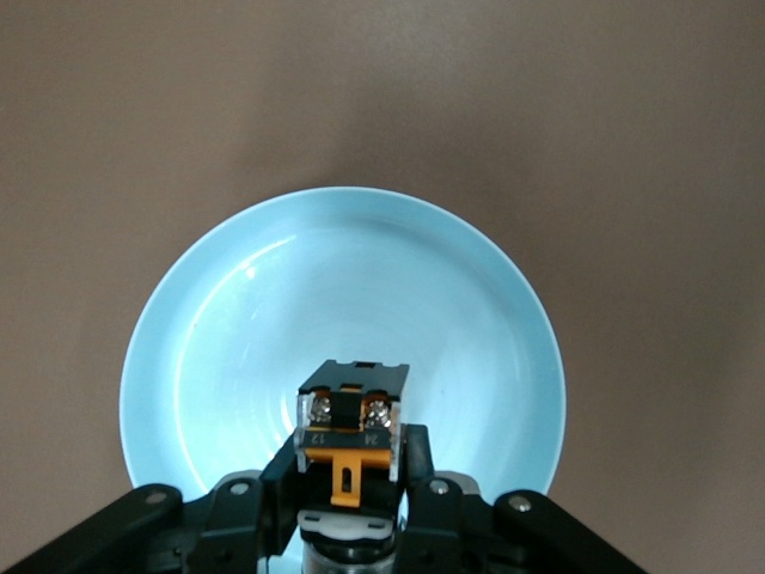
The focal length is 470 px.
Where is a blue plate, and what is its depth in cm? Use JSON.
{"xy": [343, 274], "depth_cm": 20.5}
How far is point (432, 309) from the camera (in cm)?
20.8
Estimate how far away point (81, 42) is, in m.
0.20
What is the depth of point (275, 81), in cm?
20.6
